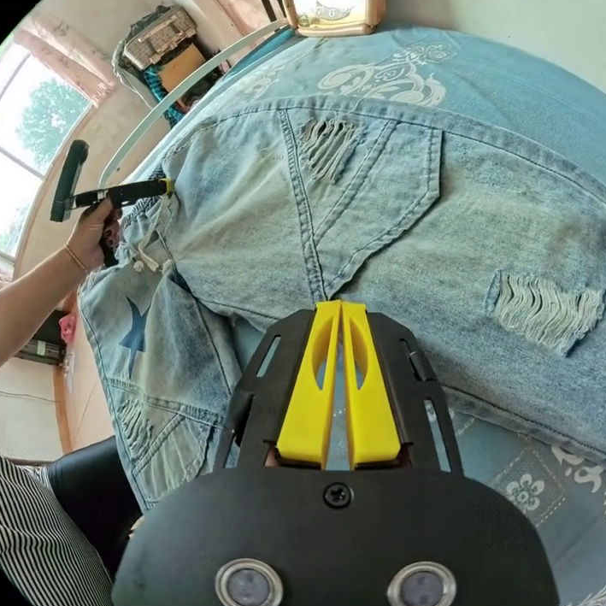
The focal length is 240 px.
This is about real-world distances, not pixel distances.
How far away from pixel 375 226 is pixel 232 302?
146 mm

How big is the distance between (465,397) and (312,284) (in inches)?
5.97

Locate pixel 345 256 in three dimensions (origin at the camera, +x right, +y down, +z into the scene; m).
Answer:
(0.036, -0.040, 0.201)

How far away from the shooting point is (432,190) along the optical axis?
0.580ft

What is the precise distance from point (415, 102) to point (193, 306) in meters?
0.370

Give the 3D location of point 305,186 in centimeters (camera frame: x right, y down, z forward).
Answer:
(0.0, -12.6, 24.5)

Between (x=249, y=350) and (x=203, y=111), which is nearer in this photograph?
(x=249, y=350)

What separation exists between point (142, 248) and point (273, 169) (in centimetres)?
23.7

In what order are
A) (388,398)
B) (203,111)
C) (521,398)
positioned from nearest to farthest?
(388,398)
(521,398)
(203,111)

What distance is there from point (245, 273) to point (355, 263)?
0.349 feet

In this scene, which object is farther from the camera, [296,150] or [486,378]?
[296,150]

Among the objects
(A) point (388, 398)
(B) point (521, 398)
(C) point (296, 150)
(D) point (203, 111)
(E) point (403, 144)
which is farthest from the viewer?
(D) point (203, 111)

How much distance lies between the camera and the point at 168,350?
0.253 m

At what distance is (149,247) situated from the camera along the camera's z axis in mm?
330

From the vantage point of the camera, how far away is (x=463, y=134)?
17.1cm

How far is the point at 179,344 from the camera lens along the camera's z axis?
24.3 centimetres

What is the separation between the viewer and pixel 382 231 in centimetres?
19.5

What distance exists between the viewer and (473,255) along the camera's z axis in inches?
6.09

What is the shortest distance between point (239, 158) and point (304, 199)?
156 mm

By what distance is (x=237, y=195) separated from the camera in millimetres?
287

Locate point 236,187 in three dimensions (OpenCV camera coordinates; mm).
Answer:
(-91, -150, 293)

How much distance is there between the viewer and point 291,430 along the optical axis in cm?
6.4

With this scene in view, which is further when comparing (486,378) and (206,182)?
(206,182)
